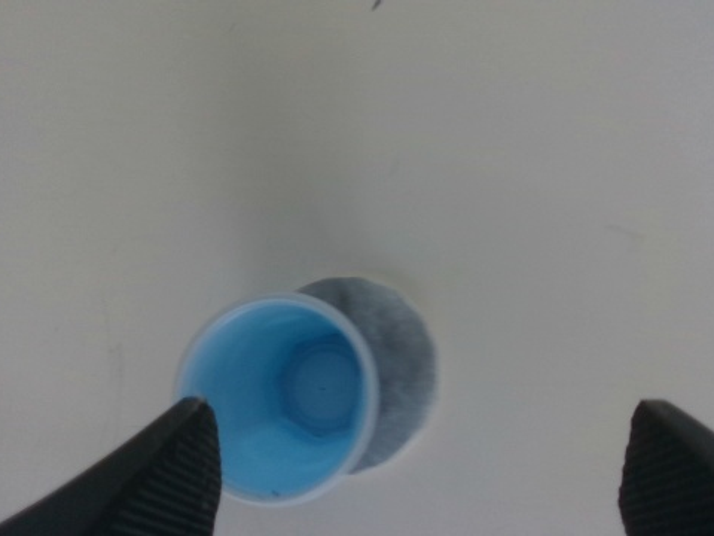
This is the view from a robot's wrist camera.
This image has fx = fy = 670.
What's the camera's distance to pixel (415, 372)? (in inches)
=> Around 11.5 in.
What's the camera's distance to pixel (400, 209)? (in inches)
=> Around 12.1 in.
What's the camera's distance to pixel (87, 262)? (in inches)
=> Around 13.1 in.
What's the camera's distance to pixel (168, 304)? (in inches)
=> Around 12.7 in.
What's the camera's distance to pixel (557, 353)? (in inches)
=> Around 11.3 in.
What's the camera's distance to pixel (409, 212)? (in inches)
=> Around 12.0 in.
